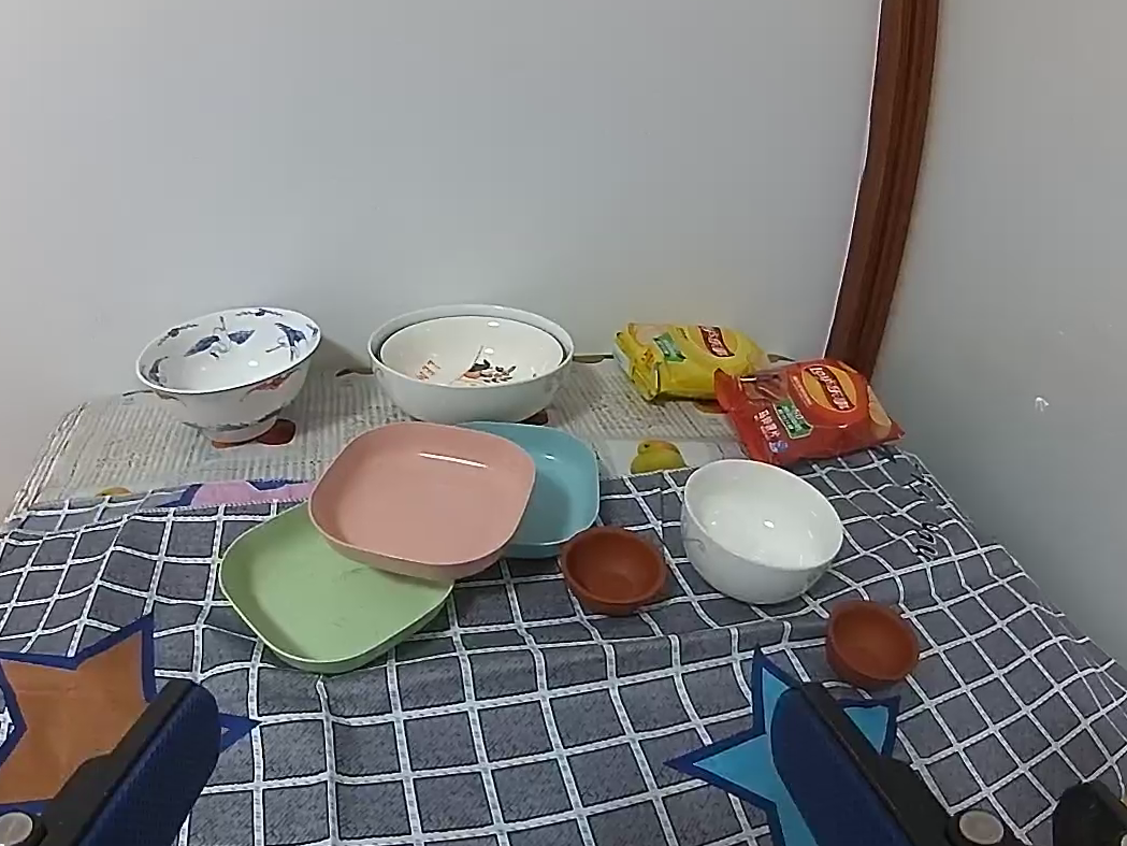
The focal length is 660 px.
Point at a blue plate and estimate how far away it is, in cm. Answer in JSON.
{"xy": [558, 484], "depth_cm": 54.4}
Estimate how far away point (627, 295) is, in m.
0.744
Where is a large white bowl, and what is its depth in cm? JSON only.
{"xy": [472, 362], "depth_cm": 69.8}
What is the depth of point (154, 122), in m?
0.517
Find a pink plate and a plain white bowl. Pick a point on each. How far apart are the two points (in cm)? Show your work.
Pink plate: pixel (423, 500), depth: about 47.4 cm
Plain white bowl: pixel (762, 527), depth: about 48.5 cm
Offset across the image: about 25.9 cm
Depth offset = 48.5 - 47.4 = 1.1 cm
Total distance = sqrt(offset across the image^2 + depth offset^2) = sqrt(25.9^2 + 1.1^2) = 25.9 cm
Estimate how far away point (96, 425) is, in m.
0.606
